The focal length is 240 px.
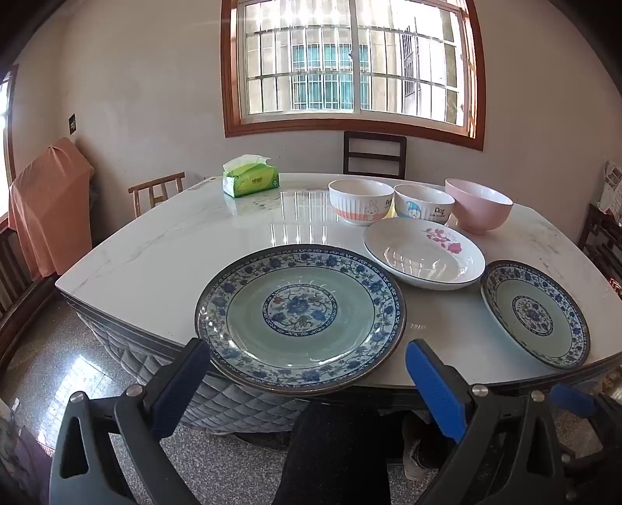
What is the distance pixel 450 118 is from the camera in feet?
3.552

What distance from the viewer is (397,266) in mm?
290

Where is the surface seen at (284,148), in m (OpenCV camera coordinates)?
(-0.127, -0.672, 1.219)

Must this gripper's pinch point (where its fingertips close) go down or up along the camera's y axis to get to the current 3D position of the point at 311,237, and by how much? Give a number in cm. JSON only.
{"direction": "up", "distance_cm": 8.2}

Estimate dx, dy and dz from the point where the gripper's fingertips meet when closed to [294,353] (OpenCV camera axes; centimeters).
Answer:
(-1.0, 3.6, 6.0)

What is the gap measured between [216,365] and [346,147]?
4.083 feet

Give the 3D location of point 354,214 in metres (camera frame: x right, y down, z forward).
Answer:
(0.076, -0.086, 0.367)

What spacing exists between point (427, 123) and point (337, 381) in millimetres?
1463

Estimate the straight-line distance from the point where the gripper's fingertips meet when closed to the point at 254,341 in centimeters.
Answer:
8.9

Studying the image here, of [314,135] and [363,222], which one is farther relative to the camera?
[314,135]

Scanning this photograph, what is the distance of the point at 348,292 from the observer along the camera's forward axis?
249 millimetres

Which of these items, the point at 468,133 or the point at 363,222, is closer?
the point at 363,222

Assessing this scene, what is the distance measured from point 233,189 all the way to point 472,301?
1.796ft

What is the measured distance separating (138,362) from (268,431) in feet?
1.163

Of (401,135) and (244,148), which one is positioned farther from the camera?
(244,148)

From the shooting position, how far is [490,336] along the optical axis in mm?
185

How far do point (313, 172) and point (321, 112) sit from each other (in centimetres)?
38.1

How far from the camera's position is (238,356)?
17.8 cm

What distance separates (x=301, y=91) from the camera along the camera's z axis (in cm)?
118.4

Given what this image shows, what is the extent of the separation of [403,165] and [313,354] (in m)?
1.250

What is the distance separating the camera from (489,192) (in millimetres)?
381

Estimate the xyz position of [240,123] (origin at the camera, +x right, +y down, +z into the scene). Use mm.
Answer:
(-398, -862, 1194)

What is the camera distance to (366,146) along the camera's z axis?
113.8cm

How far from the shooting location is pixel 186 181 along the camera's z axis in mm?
1399

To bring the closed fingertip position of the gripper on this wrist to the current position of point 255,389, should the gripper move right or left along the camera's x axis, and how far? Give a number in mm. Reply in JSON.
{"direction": "left", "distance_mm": 35}

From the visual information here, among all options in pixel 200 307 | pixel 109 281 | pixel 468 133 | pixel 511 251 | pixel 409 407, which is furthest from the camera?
pixel 468 133

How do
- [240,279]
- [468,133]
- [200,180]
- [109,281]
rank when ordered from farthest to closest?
[200,180] → [468,133] → [109,281] → [240,279]
